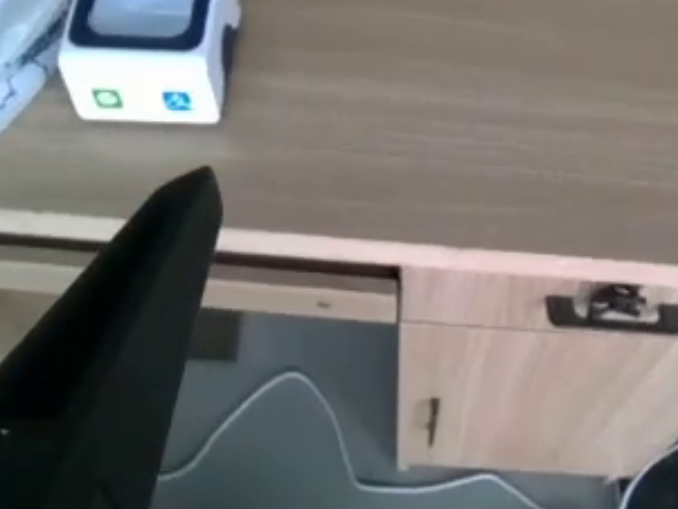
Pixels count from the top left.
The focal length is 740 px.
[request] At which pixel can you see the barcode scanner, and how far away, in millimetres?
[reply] column 145, row 30, 486 mm
